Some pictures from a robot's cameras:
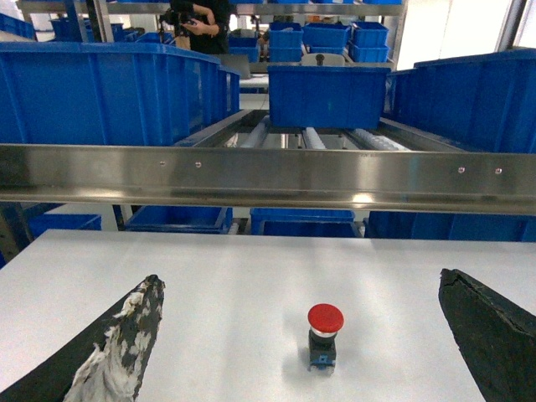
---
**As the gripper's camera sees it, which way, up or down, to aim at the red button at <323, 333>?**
Direction: down.

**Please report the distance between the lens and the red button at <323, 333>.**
Looks like 35.3 cm.

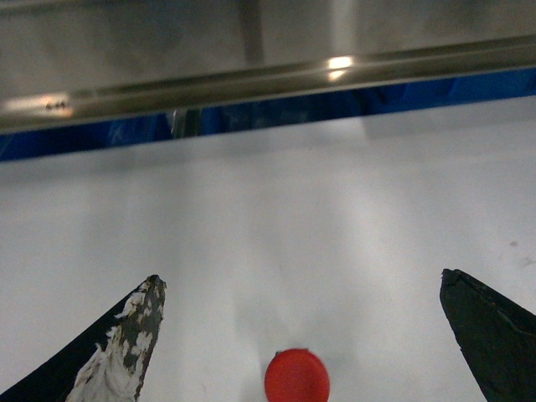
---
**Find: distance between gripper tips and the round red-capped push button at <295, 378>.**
11.9 cm away.

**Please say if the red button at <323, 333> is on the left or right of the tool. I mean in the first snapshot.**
Right!

